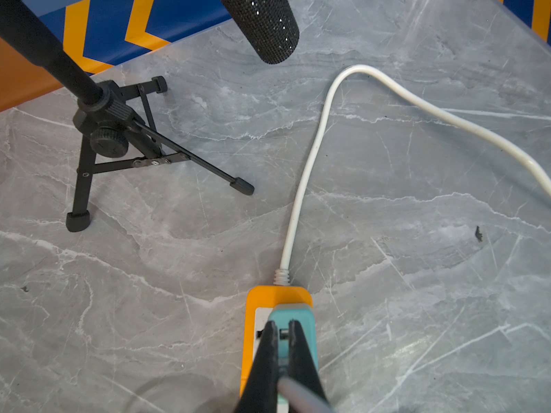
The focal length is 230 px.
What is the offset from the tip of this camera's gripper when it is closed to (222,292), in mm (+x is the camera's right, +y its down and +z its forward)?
(-50, 20, 109)

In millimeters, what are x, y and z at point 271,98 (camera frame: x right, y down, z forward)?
(-4, -114, 260)

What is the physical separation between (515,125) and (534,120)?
21 mm

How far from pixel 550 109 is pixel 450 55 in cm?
11.2

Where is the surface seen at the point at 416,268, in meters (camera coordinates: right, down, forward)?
(0.122, 0.050, 0.196)

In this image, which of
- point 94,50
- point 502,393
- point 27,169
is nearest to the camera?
point 502,393

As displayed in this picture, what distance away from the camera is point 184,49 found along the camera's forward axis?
294mm

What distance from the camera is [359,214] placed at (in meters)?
0.21

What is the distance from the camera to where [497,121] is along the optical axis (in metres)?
0.23

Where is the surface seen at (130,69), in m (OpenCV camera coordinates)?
(-0.180, -0.160, 0.291)

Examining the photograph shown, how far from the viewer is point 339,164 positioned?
0.23 m

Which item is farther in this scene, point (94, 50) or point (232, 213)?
point (94, 50)

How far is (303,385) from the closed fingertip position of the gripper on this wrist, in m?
0.03

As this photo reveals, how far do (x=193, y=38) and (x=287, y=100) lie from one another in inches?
6.12

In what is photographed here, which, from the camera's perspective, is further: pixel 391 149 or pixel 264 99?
pixel 264 99

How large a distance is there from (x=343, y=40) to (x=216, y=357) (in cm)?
34.1

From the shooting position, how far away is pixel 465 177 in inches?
8.46

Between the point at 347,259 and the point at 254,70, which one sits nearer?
the point at 347,259

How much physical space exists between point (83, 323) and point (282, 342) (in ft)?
0.68

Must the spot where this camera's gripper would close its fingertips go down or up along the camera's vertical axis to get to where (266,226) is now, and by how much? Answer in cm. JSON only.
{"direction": "up", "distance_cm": 3.1}

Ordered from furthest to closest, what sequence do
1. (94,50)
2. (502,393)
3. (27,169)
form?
(94,50) > (27,169) > (502,393)

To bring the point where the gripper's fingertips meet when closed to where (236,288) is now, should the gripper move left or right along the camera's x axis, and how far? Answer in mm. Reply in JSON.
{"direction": "left", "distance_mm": 38}

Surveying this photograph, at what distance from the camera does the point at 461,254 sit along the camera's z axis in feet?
0.64

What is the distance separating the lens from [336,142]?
0.779 ft

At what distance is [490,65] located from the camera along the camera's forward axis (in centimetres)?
24.8

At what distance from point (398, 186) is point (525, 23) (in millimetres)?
340

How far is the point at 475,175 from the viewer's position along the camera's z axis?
21.4cm
